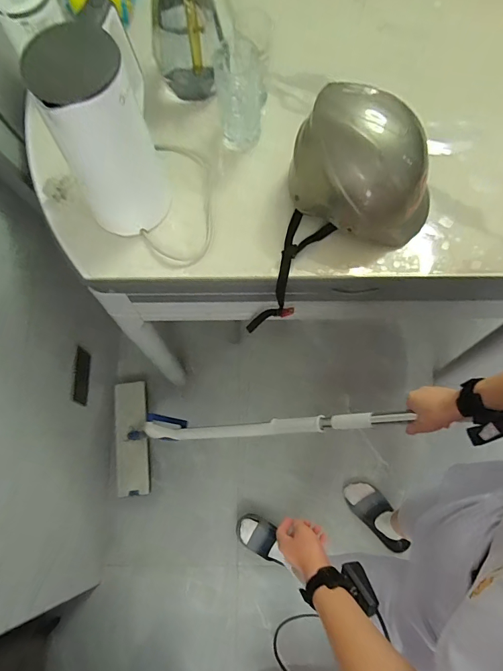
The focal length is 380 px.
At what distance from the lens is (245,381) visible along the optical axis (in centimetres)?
148.4

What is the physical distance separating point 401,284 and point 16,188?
832mm

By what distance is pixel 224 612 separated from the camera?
111.6 centimetres

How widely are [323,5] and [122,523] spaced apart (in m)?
1.547

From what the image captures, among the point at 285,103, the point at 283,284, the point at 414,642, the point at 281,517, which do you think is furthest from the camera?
the point at 281,517

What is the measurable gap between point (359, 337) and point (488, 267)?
67.6 centimetres

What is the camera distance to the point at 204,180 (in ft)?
2.779

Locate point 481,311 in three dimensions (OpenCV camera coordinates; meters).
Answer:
(0.526, -0.036, 0.896)

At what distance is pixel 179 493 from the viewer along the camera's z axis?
1320mm

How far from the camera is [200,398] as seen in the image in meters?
1.457

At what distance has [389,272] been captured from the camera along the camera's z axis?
0.738 meters

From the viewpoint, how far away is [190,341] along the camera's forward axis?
1458 mm

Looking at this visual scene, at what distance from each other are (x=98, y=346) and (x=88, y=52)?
90.7 cm

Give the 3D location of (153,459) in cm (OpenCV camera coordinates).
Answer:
(-36.6, 48.3, 135.0)

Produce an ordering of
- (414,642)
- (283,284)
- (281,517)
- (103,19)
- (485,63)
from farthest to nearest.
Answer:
(281,517) → (485,63) → (283,284) → (103,19) → (414,642)

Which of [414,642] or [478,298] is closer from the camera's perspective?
[414,642]

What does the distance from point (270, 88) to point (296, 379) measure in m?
0.872

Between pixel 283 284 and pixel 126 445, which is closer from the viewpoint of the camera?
pixel 283 284

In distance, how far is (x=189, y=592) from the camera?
1141 millimetres

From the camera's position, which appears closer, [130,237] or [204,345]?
[130,237]

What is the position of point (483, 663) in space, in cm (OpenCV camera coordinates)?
(15.1, 21.1, 19.7)

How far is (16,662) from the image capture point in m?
0.945

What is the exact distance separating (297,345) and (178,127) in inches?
31.14
